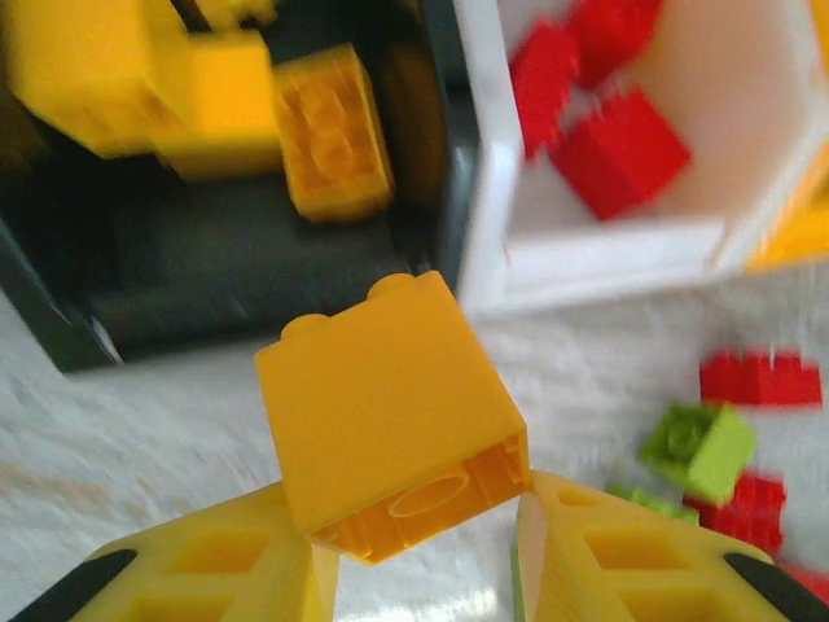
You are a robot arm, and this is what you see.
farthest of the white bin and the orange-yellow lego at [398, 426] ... white bin
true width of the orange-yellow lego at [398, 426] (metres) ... 0.03
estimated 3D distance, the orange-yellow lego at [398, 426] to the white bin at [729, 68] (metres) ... 0.19
